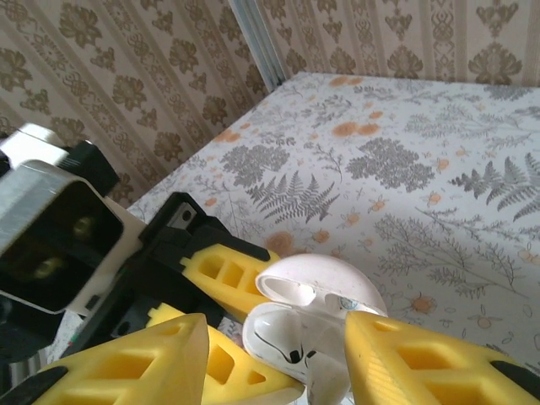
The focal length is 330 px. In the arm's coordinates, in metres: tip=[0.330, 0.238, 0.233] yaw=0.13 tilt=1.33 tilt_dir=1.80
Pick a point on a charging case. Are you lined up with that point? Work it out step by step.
Charging case: pixel (293, 331)
Where the gripper would land if lowered vertically: (304, 362)
Error right in the image ≈ -0.001 m
Error up in the image ≈ 0.009 m
Image right, in the arm's axes = (cos(yaw), sin(yaw)) = (cos(0.13), sin(0.13)) = (0.992, 0.130)
Image up, in the arm's axes = (-sin(yaw), cos(yaw)) = (-0.130, 0.992)
Move = error right * image right + error up * image up = -0.001 * (0.992, 0.130) + 0.009 * (-0.130, 0.992) = (-0.002, 0.009) m
Goal = tip + move = (0.330, 0.238) + (-0.002, 0.009) = (0.328, 0.247) m
Length of the move = sqrt((-0.002)^2 + 0.009^2) = 0.009 m
Lined up (within 0.02 m)? 0.009 < 0.02, so yes
